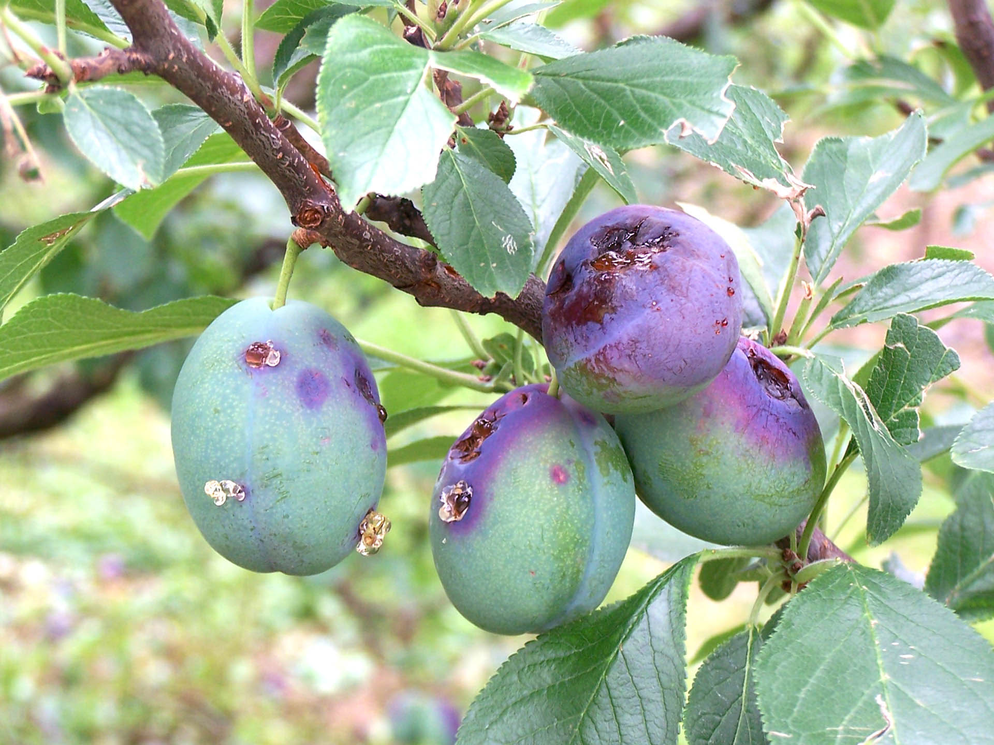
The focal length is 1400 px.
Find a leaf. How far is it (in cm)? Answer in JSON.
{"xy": [637, 92], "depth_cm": 22.3}
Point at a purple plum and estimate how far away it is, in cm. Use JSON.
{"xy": [532, 512], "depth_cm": 24.7}
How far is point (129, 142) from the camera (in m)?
0.207
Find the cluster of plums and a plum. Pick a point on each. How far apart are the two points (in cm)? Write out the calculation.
Cluster of plums: pixel (526, 444), depth ≈ 25.1 cm
Plum: pixel (279, 439), depth ≈ 23.6 cm
Difference across the image ≈ 4.2 cm
Depth difference = 25.1 − 23.6 = 1.5 cm
Distance = √(difference across the image² + depth difference²) = √(4.2² + 1.5²) = 4.5 cm
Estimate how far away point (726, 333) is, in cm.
23.6
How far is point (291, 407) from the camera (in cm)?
23.7
